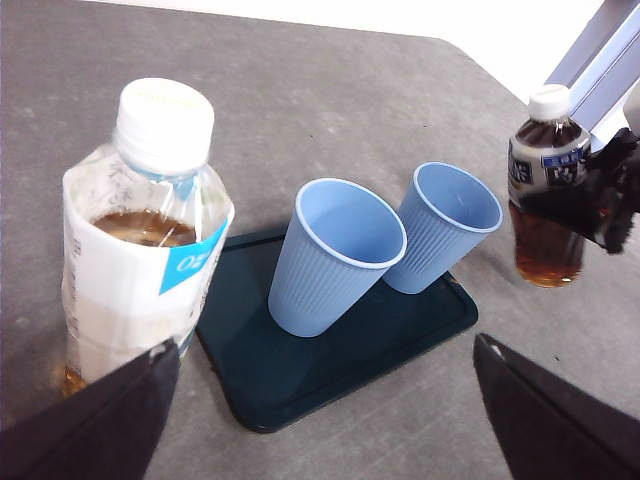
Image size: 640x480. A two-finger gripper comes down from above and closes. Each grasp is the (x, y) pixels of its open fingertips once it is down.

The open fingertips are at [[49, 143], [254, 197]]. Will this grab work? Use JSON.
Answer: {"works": true}

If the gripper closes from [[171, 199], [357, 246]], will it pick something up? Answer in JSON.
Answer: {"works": false, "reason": "finger_hits_object"}

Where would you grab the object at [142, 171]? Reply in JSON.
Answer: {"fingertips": [[29, 158], [264, 201]]}

